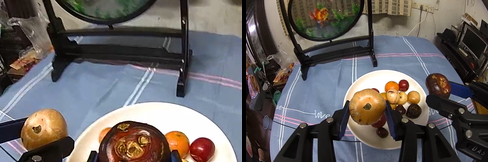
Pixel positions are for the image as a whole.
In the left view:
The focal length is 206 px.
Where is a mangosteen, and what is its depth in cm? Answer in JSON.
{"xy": [134, 155], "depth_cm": 11.0}
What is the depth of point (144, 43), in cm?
58.3
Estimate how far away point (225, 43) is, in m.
0.509
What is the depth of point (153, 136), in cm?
11.6
